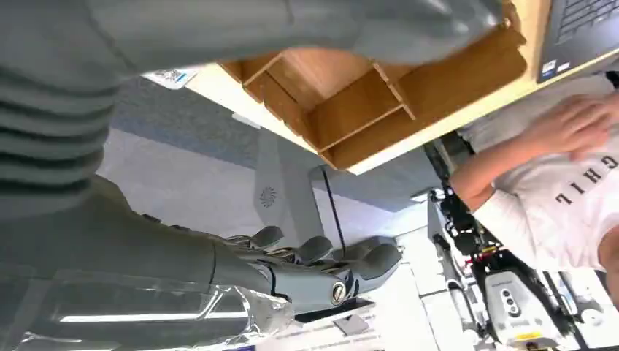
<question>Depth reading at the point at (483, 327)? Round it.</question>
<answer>about 1.8m</answer>
